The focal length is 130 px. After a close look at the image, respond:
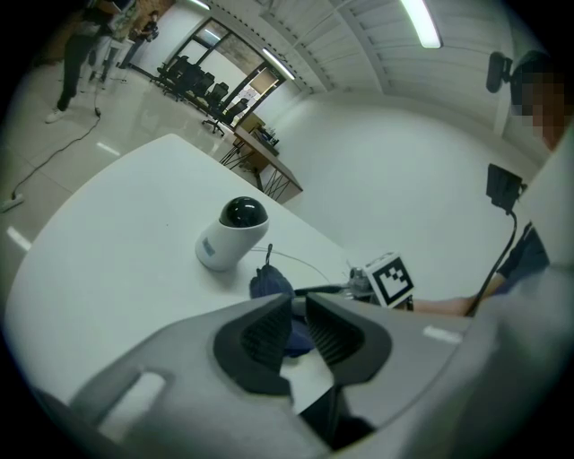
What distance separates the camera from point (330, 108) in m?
2.109

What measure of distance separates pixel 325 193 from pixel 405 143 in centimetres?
101.6

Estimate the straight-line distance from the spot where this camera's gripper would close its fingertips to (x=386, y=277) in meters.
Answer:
0.128

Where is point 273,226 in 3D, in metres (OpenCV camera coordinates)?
(-0.063, -0.006, 0.423)

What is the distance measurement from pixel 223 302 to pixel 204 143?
2.930 meters

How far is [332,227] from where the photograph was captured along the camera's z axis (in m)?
1.208

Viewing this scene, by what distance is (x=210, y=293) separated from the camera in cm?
15.7

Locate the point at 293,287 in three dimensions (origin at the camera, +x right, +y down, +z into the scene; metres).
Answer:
(0.001, 0.140, 0.304)

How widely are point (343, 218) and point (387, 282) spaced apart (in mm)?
1080

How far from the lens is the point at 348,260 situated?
895 millimetres

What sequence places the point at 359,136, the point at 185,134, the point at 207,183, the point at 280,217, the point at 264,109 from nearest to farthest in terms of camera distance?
the point at 207,183
the point at 280,217
the point at 359,136
the point at 185,134
the point at 264,109

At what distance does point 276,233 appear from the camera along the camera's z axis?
0.412 m

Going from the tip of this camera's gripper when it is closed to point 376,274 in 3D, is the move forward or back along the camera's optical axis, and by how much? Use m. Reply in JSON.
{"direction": "forward", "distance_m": 0.051}

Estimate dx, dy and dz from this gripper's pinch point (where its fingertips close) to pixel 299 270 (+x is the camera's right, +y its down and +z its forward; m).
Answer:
(0.009, 0.065, 0.258)

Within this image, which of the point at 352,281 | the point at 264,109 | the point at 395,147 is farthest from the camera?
the point at 264,109

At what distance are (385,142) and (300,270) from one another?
5.386 feet

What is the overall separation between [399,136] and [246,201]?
1778mm

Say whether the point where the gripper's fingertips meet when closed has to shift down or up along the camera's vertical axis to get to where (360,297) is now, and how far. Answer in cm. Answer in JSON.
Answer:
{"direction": "down", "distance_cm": 4.3}

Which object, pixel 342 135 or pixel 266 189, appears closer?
pixel 342 135

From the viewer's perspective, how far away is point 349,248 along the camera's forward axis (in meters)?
1.030

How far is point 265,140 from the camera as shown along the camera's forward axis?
2.364 m

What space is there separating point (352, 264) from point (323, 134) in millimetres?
2038

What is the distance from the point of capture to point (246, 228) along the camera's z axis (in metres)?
0.152

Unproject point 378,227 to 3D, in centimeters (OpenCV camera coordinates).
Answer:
(65.8, -0.8, 94.9)

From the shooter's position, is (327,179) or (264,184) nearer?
(327,179)

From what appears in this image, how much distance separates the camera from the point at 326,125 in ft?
6.348

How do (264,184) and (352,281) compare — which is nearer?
(352,281)
